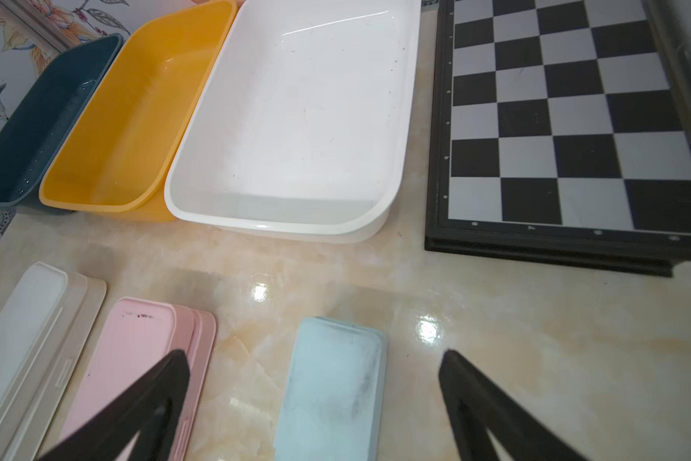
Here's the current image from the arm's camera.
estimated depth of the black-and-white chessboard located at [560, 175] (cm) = 19.4
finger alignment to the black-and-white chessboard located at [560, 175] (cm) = 18.3 right, then 3.1 up
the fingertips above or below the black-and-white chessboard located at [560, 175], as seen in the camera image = below
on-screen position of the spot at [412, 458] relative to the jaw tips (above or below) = below
